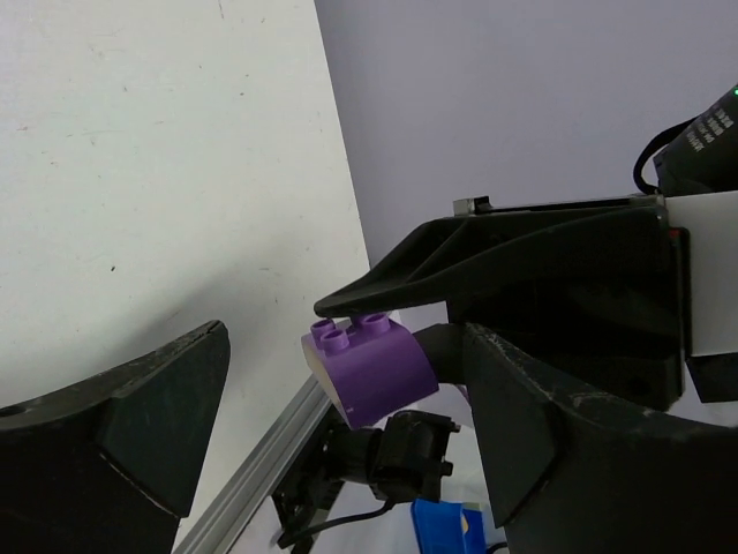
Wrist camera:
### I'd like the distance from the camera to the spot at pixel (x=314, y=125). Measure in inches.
Around 20.9 inches.

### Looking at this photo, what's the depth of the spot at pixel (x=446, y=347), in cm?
That's 18.1 centimeters.

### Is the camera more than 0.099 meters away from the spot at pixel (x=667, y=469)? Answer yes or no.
No

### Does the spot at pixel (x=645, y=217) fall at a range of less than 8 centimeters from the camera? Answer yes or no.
No

